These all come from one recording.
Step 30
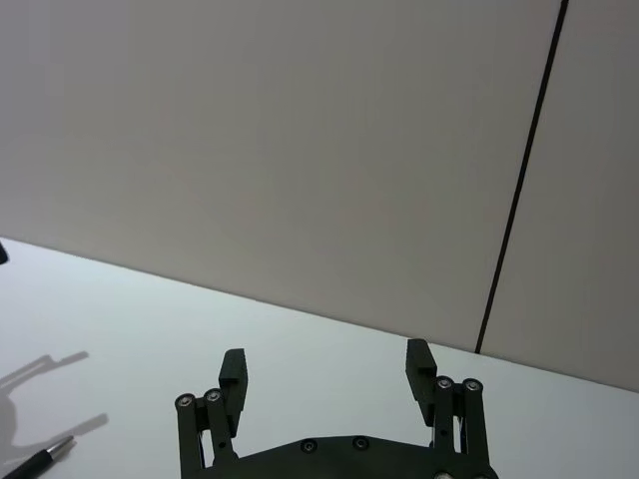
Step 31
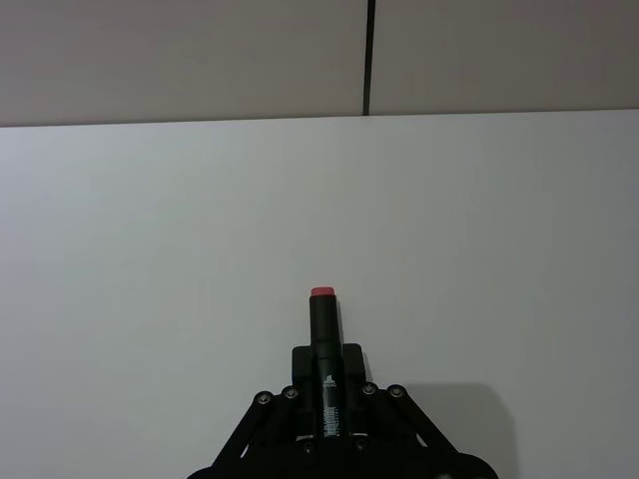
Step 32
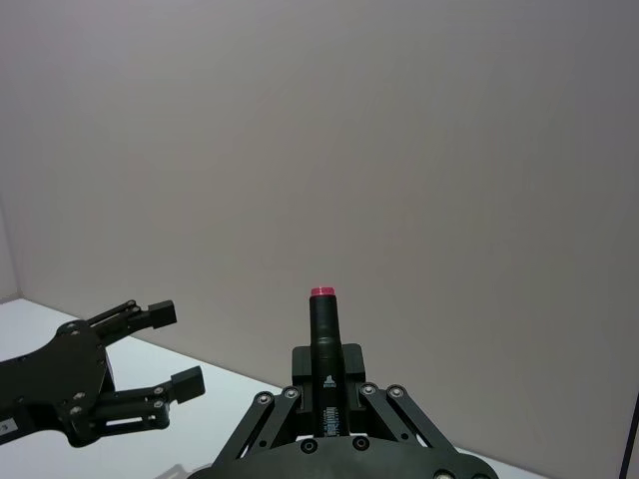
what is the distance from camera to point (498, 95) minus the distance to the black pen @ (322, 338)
6.0 in.

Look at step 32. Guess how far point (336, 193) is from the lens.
15.7 in.

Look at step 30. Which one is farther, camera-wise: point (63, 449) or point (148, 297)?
Point (148, 297).

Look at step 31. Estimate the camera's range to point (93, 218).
9.9 in.

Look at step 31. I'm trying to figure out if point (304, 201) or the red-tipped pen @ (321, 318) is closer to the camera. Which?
The red-tipped pen @ (321, 318).

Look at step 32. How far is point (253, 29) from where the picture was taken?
15.7 in.

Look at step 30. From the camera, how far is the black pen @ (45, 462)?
10.7 in.

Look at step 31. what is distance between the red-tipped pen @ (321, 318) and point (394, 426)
2.2 in.

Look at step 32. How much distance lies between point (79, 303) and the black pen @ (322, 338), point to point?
28.9 in.

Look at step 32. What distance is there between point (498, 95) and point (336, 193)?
6.6 in.

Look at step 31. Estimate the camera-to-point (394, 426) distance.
5.0 in.

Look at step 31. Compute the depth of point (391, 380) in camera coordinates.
7.5 in.

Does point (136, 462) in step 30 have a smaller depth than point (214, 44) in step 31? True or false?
False.

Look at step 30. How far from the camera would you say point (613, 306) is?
11.8 in.

